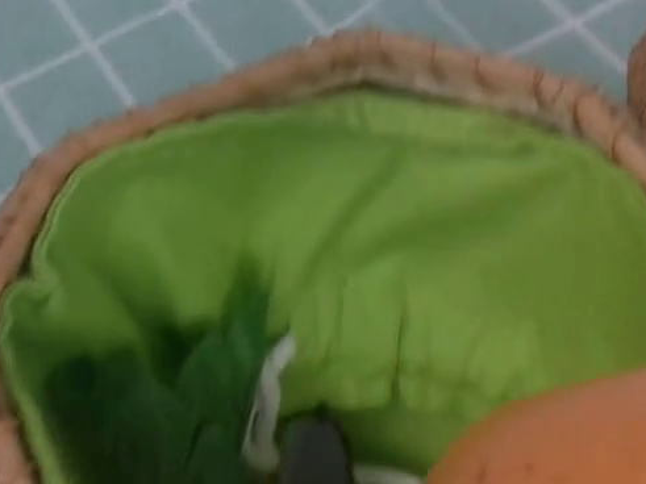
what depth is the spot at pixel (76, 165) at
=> Around 274 millimetres
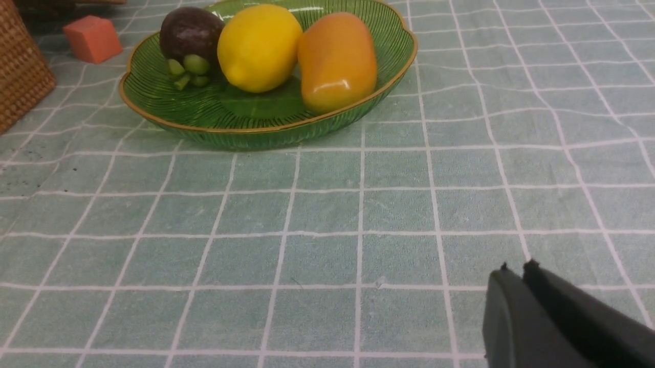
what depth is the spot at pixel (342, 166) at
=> Around 337 millimetres
